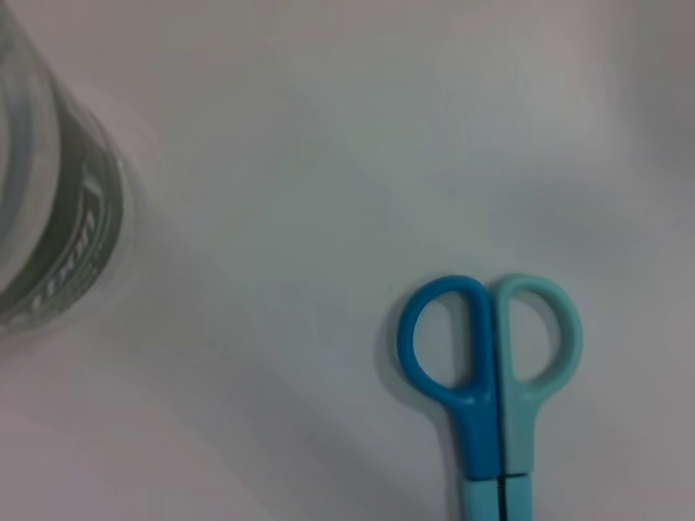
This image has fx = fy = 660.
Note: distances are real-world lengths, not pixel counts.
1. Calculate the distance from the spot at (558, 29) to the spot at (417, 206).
10.9 centimetres
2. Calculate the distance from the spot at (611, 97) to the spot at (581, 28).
3.5 centimetres
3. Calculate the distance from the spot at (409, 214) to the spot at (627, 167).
10.7 centimetres
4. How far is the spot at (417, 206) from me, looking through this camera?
29.6 centimetres
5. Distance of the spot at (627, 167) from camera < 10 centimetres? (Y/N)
N
